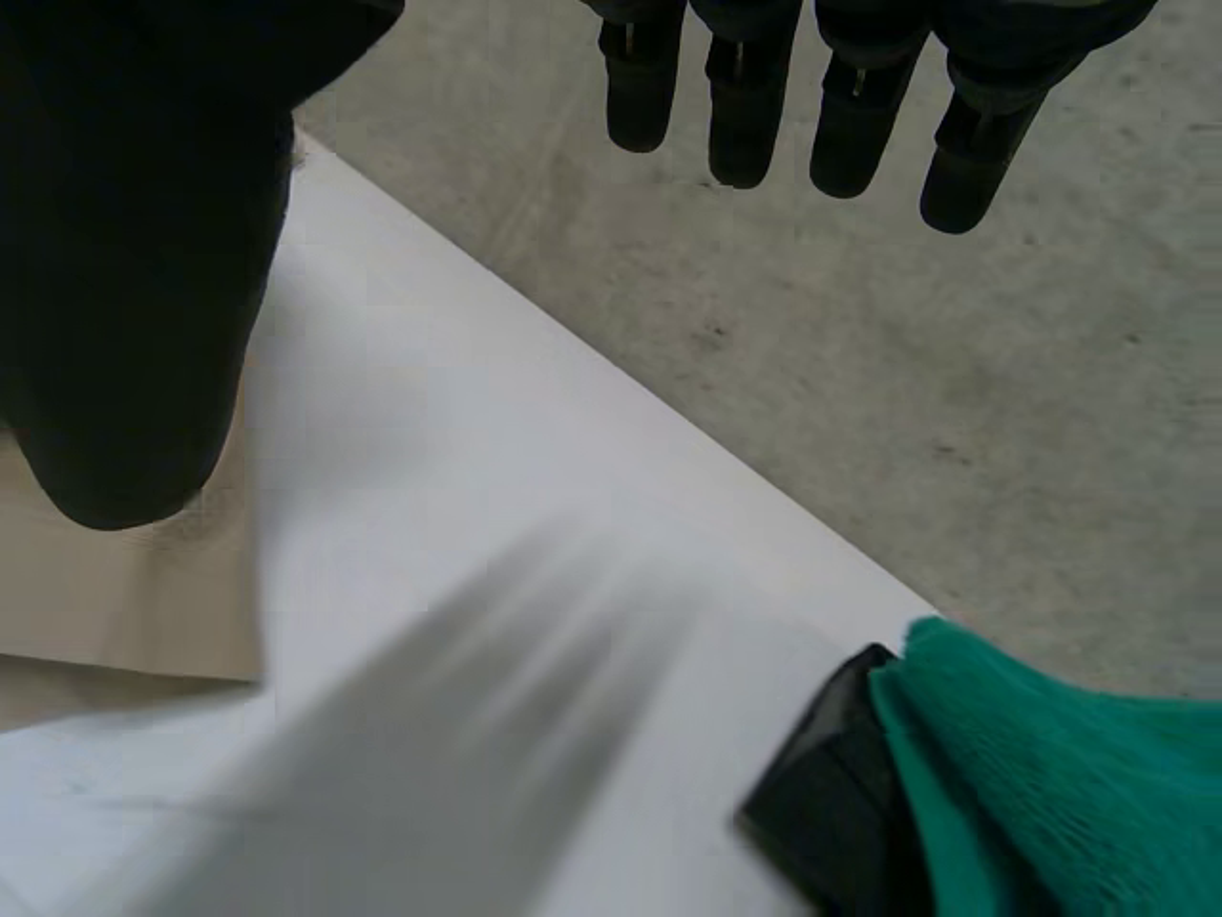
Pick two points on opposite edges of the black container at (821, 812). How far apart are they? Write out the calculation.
Real span ≈ 5.8 cm
Edges: (744, 803), (901, 780)
Span in the image = √((901 - 744)² + (803 - 780)²) = 159 px
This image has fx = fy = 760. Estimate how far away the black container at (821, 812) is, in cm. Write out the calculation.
Depth = focal length × real span / span in the image = 760 × 5.8 / 159 = 27.7 cm
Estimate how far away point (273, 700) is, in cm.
24.2
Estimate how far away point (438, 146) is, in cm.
67.5
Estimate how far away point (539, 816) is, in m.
0.26
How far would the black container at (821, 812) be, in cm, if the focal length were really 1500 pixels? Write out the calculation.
Depth = focal length × real span / span in the image = 1500 × 5.8 / 159 = 54.7 cm
